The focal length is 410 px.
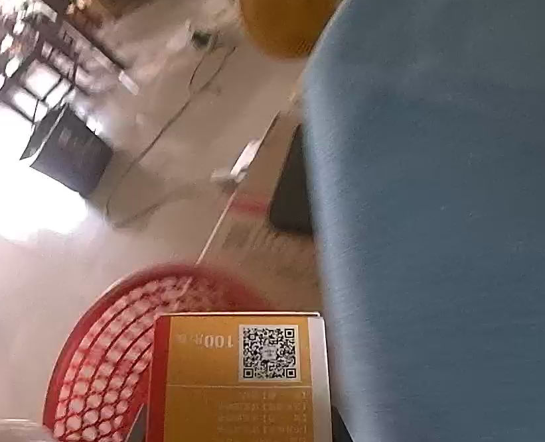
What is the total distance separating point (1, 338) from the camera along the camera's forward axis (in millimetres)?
1365

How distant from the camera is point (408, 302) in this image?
0.513ft

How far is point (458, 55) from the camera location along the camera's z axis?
0.692 feet

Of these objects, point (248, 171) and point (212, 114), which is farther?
point (212, 114)

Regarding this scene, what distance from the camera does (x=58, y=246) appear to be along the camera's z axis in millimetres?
1445

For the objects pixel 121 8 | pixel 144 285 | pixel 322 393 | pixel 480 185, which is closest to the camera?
pixel 322 393

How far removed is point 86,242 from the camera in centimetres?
136.0

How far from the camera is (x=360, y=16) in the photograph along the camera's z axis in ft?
0.857

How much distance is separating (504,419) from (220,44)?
1.748 meters

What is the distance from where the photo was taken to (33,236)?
1.590m

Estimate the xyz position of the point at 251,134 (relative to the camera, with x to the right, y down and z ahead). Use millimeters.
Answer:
(-58, -265, 1219)

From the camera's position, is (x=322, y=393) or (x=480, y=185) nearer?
(x=322, y=393)

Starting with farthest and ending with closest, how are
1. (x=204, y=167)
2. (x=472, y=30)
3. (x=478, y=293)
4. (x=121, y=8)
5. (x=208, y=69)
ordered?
(x=121, y=8) > (x=208, y=69) > (x=204, y=167) > (x=472, y=30) > (x=478, y=293)

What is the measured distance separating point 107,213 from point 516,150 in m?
1.403

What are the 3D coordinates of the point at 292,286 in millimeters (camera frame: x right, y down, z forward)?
(19, 63, 391)

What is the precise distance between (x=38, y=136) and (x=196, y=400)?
63.92 inches

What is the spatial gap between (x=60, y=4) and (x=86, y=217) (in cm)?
117.5

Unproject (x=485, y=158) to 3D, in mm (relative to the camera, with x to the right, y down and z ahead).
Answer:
(99, -33, 171)

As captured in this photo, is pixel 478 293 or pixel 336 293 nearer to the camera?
pixel 478 293

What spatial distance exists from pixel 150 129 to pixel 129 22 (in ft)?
4.828

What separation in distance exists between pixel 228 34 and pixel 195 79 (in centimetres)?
28.9

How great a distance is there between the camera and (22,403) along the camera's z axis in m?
1.129

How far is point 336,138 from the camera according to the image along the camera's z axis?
218mm
